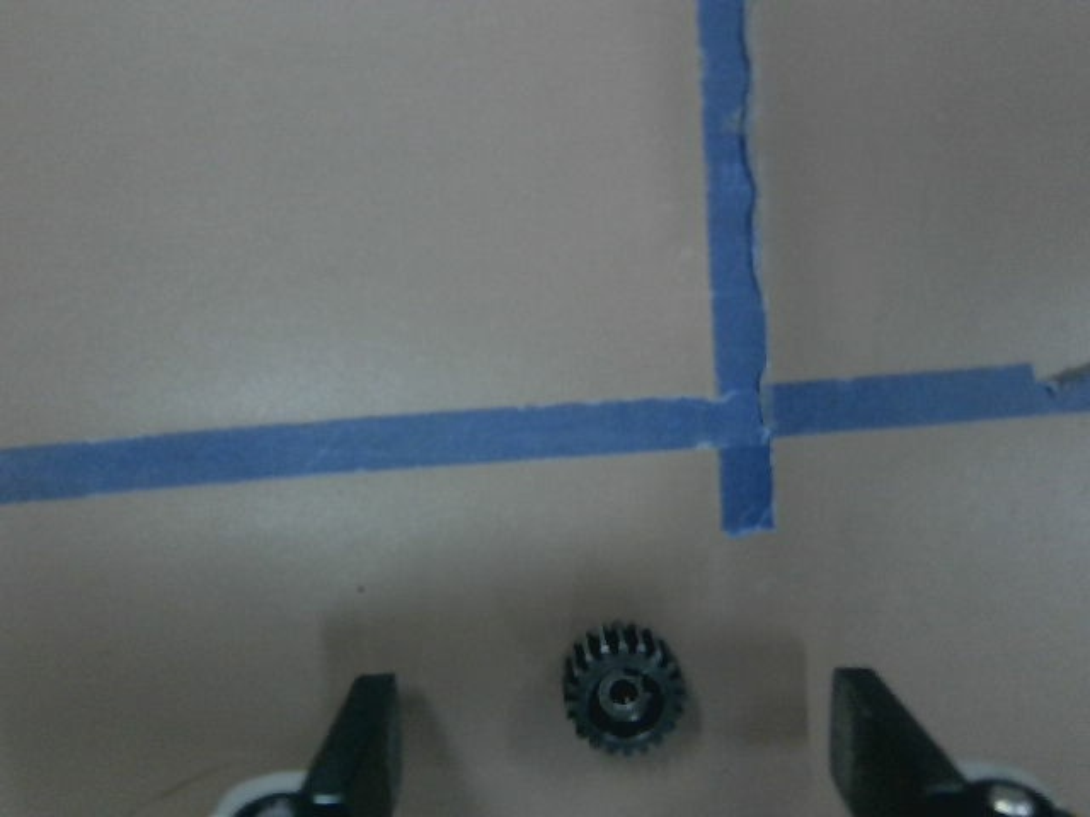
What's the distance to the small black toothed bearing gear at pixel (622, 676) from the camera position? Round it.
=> It's roughly 14 centimeters from the lens.
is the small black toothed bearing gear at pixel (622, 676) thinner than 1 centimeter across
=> no
